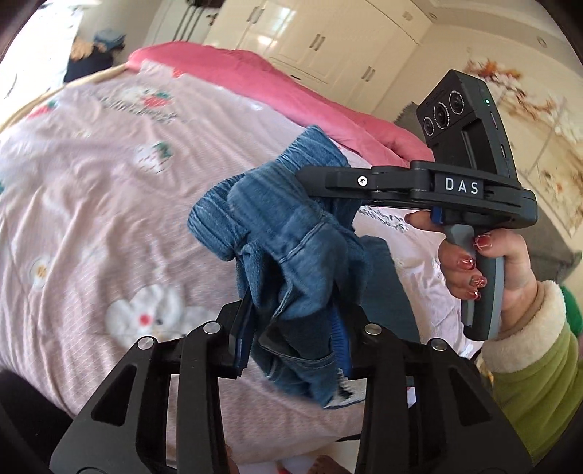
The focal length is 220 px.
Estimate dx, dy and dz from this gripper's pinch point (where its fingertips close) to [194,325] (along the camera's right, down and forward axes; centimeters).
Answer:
(-7.8, 4.0, 2.8)

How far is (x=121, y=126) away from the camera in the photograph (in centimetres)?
26.4

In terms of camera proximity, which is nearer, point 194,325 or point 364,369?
point 364,369

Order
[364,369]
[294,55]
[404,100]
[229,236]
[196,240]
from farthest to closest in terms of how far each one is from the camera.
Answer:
[404,100] → [294,55] → [196,240] → [229,236] → [364,369]

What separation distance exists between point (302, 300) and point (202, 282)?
0.399 feet

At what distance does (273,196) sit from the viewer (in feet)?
0.328

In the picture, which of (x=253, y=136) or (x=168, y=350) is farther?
(x=253, y=136)

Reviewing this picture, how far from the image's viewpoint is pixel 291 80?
1.302m

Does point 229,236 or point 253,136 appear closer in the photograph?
point 229,236

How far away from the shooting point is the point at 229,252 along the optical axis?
11.2 centimetres

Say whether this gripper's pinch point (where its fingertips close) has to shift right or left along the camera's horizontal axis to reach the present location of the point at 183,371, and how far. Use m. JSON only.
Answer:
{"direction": "left", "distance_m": 0.032}

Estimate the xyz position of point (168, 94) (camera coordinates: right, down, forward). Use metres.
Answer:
(-0.319, -0.360, 0.440)

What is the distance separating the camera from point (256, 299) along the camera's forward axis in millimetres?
102

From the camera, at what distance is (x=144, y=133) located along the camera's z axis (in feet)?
0.924

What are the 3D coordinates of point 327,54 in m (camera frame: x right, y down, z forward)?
(0.433, -2.142, 2.048)

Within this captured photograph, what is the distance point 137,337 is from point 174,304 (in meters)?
0.044

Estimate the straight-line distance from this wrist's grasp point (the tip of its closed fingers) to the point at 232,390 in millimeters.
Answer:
101

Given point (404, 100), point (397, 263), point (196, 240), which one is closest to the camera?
point (196, 240)

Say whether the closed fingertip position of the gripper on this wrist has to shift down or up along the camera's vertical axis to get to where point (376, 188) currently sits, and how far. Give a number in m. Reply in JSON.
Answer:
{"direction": "up", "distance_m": 0.058}

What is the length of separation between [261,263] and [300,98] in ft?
2.561

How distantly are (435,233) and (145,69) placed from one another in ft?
3.773

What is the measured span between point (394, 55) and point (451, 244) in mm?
3283

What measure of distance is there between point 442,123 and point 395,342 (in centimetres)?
16.6

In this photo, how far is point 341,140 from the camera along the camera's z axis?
78.6 centimetres

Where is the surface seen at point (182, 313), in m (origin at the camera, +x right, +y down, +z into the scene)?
(-0.089, 0.066, 0.160)

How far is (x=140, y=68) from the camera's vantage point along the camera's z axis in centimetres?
49.1

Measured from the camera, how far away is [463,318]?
143mm
